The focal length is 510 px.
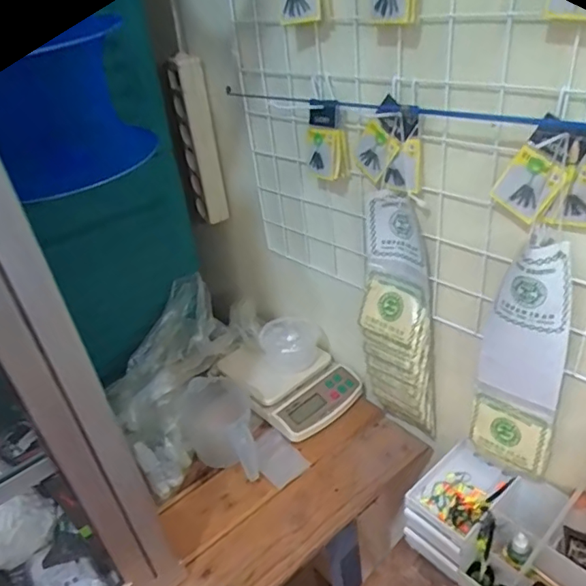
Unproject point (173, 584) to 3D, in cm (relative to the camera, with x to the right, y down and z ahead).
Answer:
(-14.4, 35.1, 61.7)

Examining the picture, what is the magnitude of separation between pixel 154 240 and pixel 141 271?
0.071 metres

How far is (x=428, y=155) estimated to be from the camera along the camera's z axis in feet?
1.821

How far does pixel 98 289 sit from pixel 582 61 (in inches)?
30.26

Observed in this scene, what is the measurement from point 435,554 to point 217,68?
703 mm

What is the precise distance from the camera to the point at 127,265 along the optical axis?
885 millimetres

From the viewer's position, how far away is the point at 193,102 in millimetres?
745

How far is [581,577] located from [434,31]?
63.7 cm

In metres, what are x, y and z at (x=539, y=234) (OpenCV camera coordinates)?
(0.241, -0.058, 0.501)

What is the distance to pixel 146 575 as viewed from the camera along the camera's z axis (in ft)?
2.002

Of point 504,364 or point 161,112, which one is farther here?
point 161,112

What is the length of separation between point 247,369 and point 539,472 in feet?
1.505

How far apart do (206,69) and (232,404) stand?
0.502 m

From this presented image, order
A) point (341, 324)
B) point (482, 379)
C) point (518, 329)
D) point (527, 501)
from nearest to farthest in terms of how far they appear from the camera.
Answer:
1. point (518, 329)
2. point (482, 379)
3. point (527, 501)
4. point (341, 324)

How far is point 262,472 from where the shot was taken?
2.373ft

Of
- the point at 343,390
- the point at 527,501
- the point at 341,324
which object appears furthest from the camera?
the point at 341,324

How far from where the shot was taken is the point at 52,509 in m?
0.630

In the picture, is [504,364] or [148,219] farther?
[148,219]

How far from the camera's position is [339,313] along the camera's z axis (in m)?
0.913

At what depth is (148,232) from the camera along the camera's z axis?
86.0 cm

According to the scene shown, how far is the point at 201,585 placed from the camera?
616 mm

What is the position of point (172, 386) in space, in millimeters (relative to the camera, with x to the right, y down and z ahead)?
(-178, 138, 758)

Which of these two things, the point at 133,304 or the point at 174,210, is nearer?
the point at 174,210
